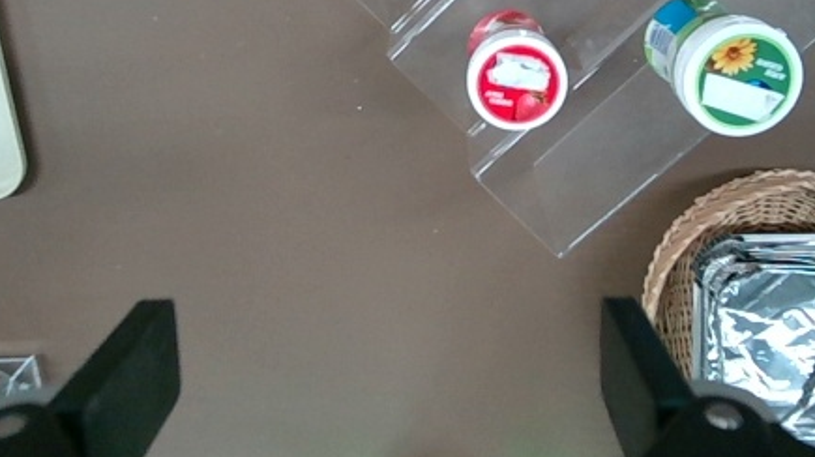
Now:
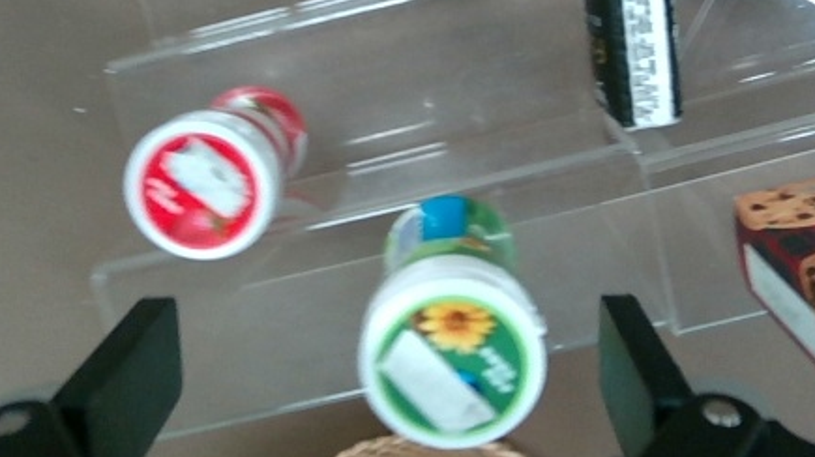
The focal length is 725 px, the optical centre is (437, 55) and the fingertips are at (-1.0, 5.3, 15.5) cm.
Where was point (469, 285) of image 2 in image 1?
[728, 29]
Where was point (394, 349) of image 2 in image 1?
[705, 89]
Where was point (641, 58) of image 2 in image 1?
out of view
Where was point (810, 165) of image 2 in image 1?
out of view
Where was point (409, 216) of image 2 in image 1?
[651, 29]
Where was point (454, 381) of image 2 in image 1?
[750, 87]
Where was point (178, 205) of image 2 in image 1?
[511, 99]
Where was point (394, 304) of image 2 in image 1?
[692, 64]
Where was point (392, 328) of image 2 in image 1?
[698, 78]
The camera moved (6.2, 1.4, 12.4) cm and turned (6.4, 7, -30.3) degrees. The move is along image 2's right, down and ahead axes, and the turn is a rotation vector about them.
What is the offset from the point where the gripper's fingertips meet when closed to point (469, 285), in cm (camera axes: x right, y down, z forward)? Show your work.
Match in image 1: (728, 29)
Lens distortion: small
With the camera's turn undone = (728, 29) rotated by (-6.4, -7, 30.3) degrees = (590, 230)
Disparity in x = 590 - 469 = 121 px
Pixels from centre = 590 - 437 = 153 px
Depth = (focal length * move right - pixels from centre * move ahead) / disparity = (725 * 6.2 - 153 * 12.4) / 121 = (4495 - 1897.2) / 121 = 2597.8 / 121 = 21.5 cm
Right of the camera = (x - centre x) * depth / focal length = (469 - 437) * 21.5 / 725 = 0.9 cm
Down from the camera = (y - centre y) * depth / focal length = (285 - 55) * 21.5 / 725 = 6.8 cm
Offset = (right, down, depth) - fingertips = (0.9, 6.8, 21.5) - (-1.0, 5.3, 15.5) = (1.9, 1.5, 6.0) cm
Between the fingers? no
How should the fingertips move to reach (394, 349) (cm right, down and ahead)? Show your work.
Match in image 1: (705, 89)
Lens distortion: small
With the camera's turn undone = (705, 89) rotated by (-6.4, -7, 30.3) degrees = (543, 272)
Disparity in x = 543 - 394 = 149 px
Pixels from centre = 543 - 437 = 106 px
Depth = (focal length * move right - pixels from centre * move ahead) / disparity = (725 * 6.2 - 106 * 12.4) / 149 = (4495 - 1314.4) / 149 = 3180.6 / 149 = 21.3 cm
Right of the camera = (x - centre x) * depth / focal length = (394 - 437) * 21.3 / 725 = -1.3 cm
Down from the camera = (y - centre y) * depth / focal length = (349 - 55) * 21.3 / 725 = 8.6 cm
Offset = (right, down, depth) - fingertips = (-1.3, 8.6, 21.3) - (-1.0, 5.3, 15.5) = (-0.3, 3.3, 5.8) cm
Between the fingers? no
